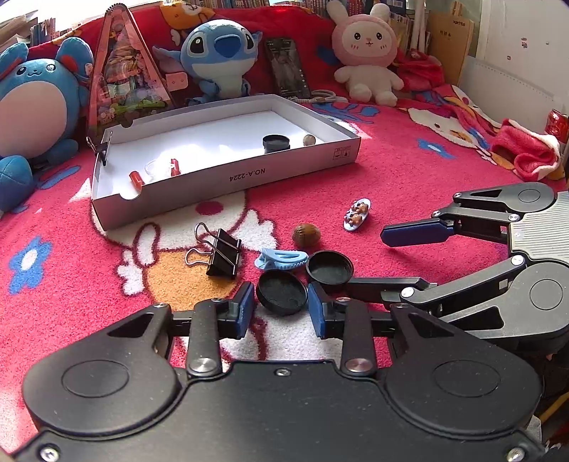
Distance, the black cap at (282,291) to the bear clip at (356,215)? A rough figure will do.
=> About 10 centimeters, straight-line.
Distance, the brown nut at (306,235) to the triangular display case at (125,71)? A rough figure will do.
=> About 41 centimeters, straight-line.
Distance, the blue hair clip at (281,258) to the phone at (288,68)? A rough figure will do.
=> About 52 centimeters, straight-line.
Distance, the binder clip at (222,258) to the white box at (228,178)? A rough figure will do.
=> About 9 centimeters, straight-line.
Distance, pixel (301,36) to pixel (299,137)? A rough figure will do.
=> About 36 centimeters, straight-line.
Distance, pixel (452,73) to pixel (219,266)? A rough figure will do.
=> About 82 centimeters, straight-line.
